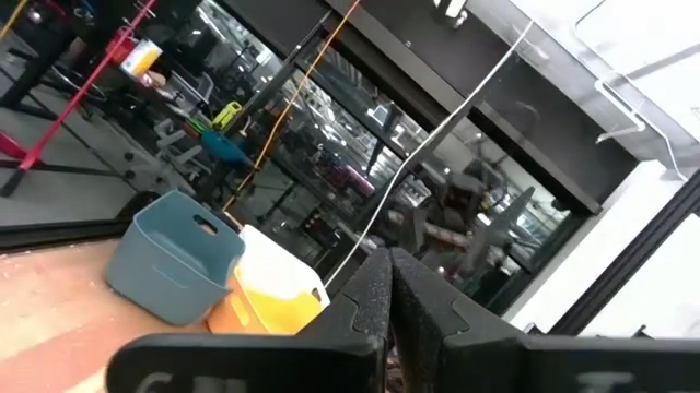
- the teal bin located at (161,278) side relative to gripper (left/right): left
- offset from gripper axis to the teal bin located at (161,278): left 9.1 inches; down 6.6 inches
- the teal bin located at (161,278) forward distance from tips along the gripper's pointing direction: 9.9 inches
